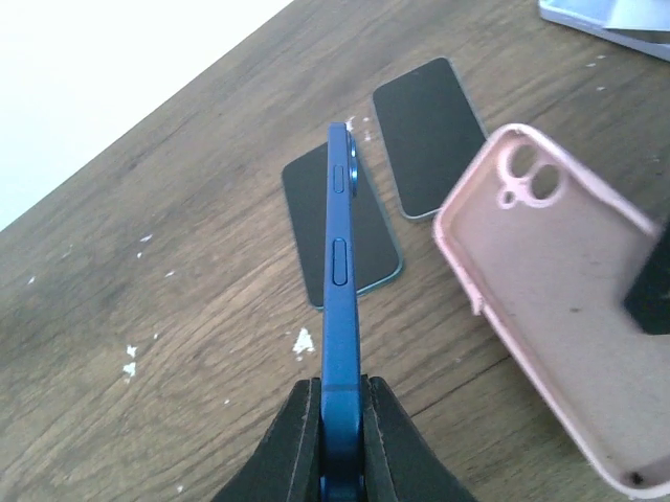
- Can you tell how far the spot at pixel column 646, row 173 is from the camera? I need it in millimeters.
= 231
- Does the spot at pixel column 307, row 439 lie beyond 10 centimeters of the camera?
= no
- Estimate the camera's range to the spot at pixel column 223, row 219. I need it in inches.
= 15
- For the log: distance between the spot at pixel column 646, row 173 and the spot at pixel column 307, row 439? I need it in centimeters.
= 26
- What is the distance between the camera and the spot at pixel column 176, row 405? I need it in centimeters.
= 30
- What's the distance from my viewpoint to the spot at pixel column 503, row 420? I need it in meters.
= 0.20
